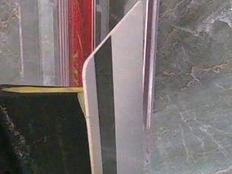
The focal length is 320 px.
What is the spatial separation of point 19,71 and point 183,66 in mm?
140

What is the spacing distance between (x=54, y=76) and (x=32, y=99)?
5.20 inches

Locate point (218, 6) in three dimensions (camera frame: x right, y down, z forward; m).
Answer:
(0.060, -0.048, 0.190)

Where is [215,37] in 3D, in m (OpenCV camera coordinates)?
(0.060, -0.030, 0.196)

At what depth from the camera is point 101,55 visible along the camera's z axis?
9.4 centimetres

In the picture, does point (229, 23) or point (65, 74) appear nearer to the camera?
point (229, 23)

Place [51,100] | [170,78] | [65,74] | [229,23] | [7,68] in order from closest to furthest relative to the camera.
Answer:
[51,100], [229,23], [170,78], [65,74], [7,68]

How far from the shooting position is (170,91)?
21.7 centimetres

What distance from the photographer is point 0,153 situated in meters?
0.124

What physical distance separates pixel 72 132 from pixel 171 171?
0.127m

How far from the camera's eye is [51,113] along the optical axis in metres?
0.126

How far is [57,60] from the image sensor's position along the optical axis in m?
0.249

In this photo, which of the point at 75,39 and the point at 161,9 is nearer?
the point at 161,9

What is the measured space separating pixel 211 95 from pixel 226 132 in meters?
0.026

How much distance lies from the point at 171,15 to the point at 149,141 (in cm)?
9.1

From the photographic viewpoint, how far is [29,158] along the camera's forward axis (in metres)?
0.124

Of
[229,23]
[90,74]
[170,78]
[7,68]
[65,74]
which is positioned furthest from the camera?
[7,68]

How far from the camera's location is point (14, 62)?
26.9 cm

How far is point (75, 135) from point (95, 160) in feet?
0.113

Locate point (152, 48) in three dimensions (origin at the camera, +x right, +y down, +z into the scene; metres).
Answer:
(0.024, -0.026, 0.213)

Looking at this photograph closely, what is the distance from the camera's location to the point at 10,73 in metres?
0.274

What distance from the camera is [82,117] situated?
13.0 centimetres
